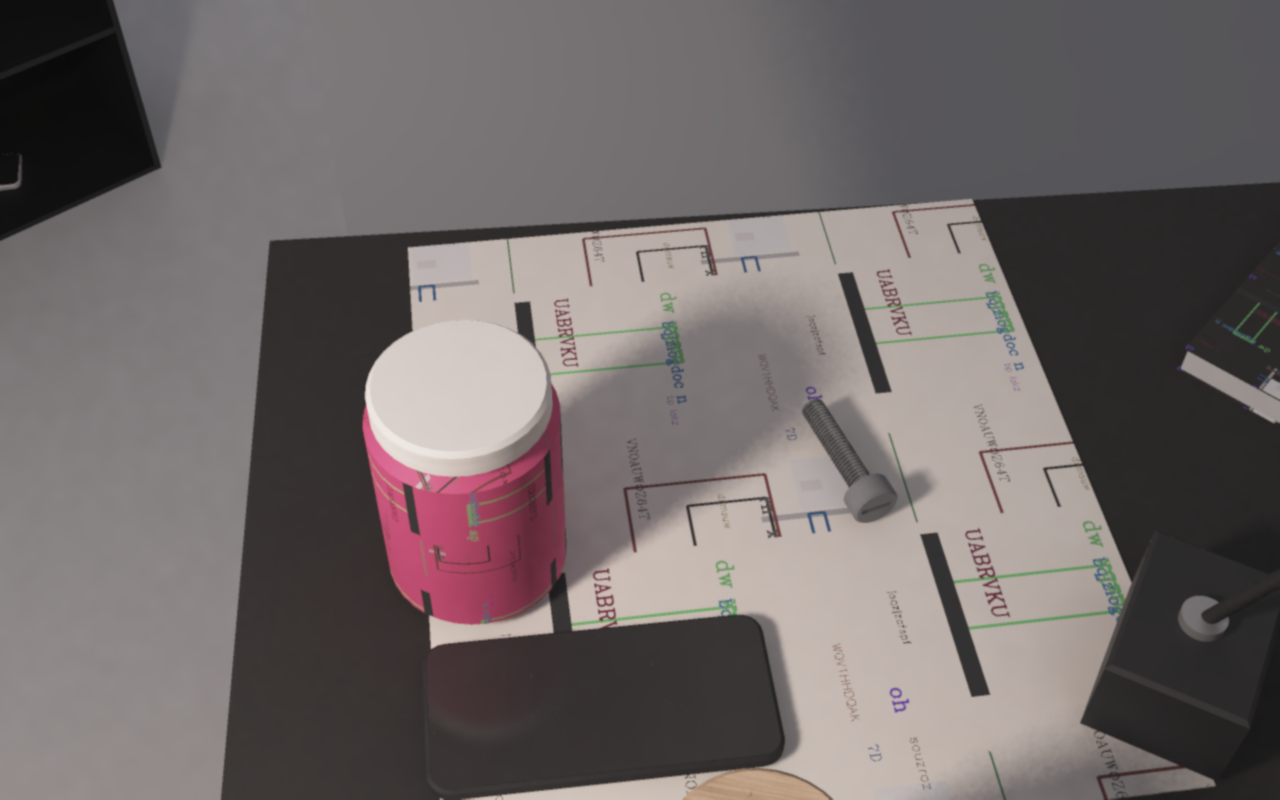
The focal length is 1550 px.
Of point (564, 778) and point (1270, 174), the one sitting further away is point (1270, 174).
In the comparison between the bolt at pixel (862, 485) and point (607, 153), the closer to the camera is the bolt at pixel (862, 485).
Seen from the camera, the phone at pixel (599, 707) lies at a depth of 649 mm.
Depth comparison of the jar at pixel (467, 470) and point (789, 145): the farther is point (789, 145).
